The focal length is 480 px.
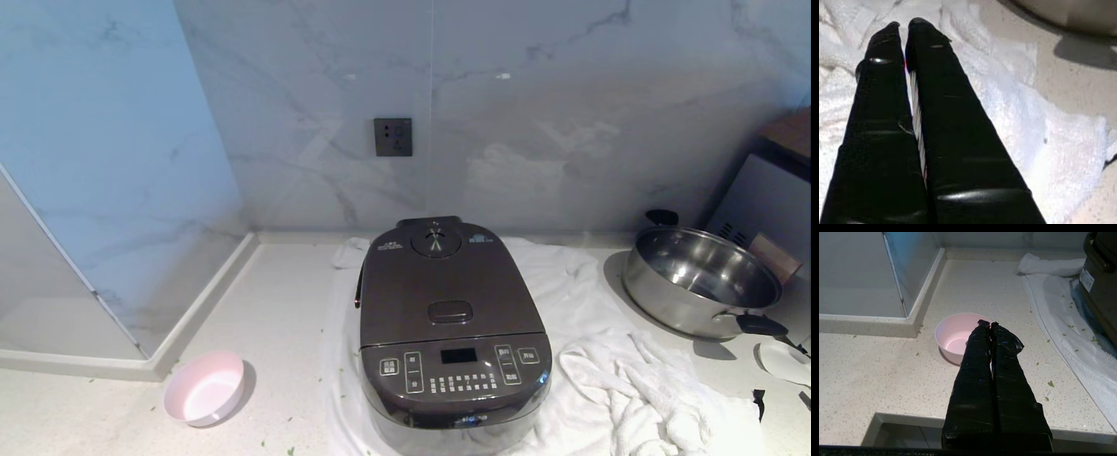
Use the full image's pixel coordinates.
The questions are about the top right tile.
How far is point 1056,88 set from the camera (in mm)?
469

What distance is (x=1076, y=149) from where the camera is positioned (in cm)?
41.2

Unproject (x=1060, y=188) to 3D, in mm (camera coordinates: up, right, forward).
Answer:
(-56, 66, 385)

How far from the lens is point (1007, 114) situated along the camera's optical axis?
15.41 inches

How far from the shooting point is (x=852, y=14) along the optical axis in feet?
1.38

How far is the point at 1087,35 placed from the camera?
21.02 inches

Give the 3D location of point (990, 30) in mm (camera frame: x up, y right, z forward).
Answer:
(84, 21, 495)

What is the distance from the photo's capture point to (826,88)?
0.36 meters

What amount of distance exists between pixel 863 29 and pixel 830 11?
3.6 cm

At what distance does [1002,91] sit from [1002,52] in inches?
3.22

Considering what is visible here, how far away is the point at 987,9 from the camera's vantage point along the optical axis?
0.52 m

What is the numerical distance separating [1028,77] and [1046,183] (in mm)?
118

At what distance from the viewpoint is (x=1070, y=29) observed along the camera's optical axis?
0.53m

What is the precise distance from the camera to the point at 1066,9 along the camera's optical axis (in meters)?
0.50

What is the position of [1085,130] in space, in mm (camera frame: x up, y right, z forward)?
(-14, 95, 428)
